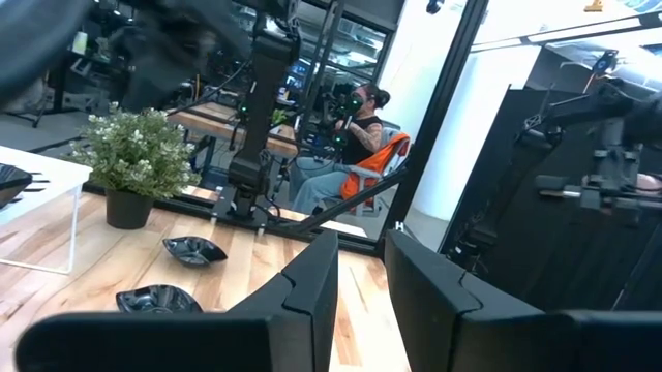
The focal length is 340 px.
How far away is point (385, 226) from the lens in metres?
0.82

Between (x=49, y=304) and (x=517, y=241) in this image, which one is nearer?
(x=49, y=304)

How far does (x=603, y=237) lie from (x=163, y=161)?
7.172 feet

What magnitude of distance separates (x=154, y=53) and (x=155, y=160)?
266 millimetres

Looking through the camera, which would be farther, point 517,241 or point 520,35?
point 520,35

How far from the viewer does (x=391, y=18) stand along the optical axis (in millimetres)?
3818

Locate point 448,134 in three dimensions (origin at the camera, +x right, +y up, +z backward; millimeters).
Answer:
(1284, 610, -3736)

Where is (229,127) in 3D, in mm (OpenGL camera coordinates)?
(-578, 344, -1861)

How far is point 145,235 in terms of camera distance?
61.1cm

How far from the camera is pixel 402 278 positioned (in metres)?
0.09

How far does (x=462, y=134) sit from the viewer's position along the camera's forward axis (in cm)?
371.2

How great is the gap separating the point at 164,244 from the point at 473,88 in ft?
12.34

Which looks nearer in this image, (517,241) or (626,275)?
(626,275)

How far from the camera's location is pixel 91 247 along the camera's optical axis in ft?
1.74

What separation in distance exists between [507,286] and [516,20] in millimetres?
2653

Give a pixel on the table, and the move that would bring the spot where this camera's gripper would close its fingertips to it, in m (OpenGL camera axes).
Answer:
(295, 262), offset (-0.019, 0.002, 0.030)

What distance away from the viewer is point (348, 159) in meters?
2.39

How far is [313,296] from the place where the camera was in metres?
0.06
